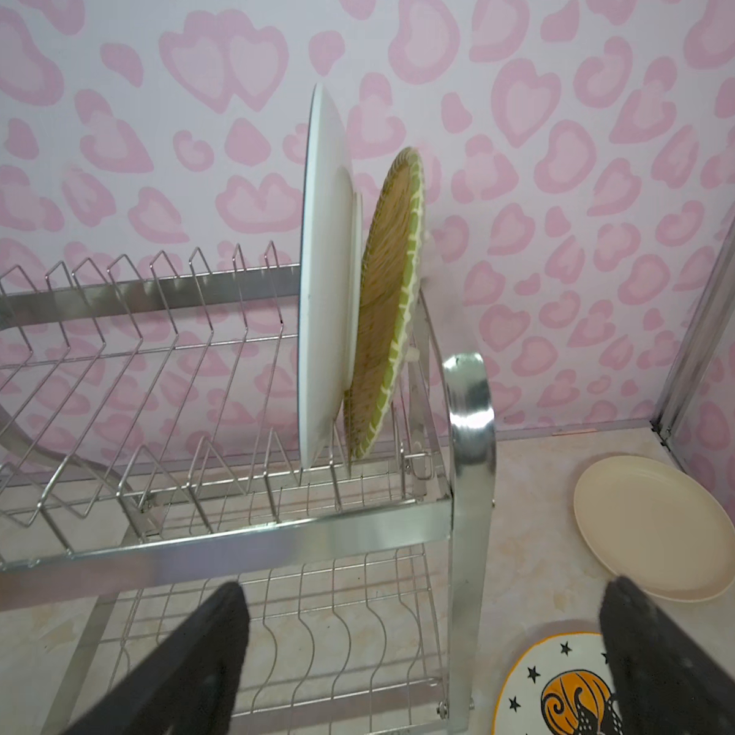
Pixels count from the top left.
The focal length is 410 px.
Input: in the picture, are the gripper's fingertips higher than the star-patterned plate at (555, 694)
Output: Yes.
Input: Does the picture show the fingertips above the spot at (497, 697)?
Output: Yes.
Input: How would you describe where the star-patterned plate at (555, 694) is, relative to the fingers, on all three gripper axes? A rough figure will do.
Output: Right by 141 mm, then down by 377 mm, then forward by 172 mm.
